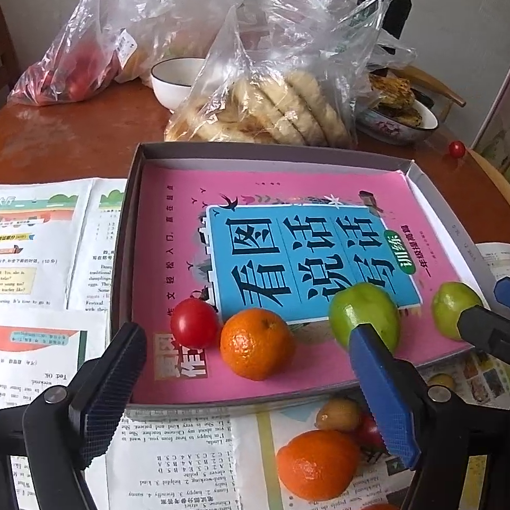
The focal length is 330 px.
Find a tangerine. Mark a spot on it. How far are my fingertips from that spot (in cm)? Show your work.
Where the fingertips would meet: at (250, 326), depth: about 13.1 cm
Tangerine: at (256, 344), depth: about 16.7 cm
Forward = object depth - fingertip depth = 16.7 - 13.1 = 3.6 cm
Right of the fingertips: about 0.3 cm
Down from the fingertips: about 2.0 cm
Total distance = sqrt(forward^2 + right^2 + down^2) = sqrt(3.6^2 + 0.3^2 + 2.0^2) = 4.1 cm
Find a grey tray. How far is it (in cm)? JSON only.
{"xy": [130, 218], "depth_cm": 23.6}
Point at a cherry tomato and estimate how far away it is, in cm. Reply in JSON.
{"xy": [194, 323], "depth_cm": 17.7}
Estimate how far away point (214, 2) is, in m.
0.333
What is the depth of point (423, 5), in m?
0.878
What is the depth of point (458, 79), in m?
1.129
